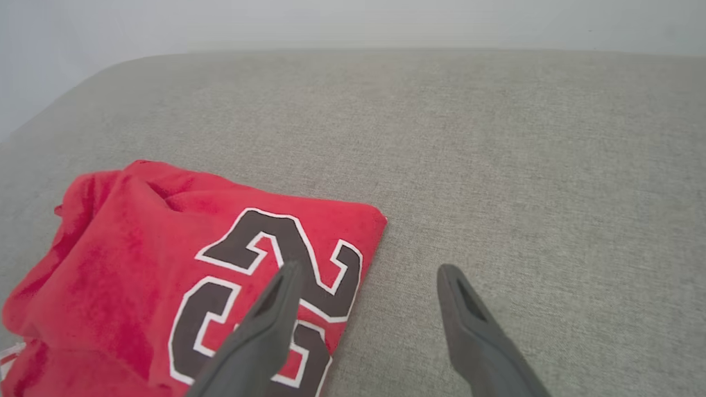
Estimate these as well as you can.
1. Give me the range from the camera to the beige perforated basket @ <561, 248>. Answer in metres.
not visible
2. How far off is the garment @ <129, 277> from whoever took this picture in metres?
0.182 m
3. How far away does point <258, 315> sit from the point where this was shot in metres?
0.083 m
4. What distance separates point <446, 250> from the camera in metres?
0.191 m
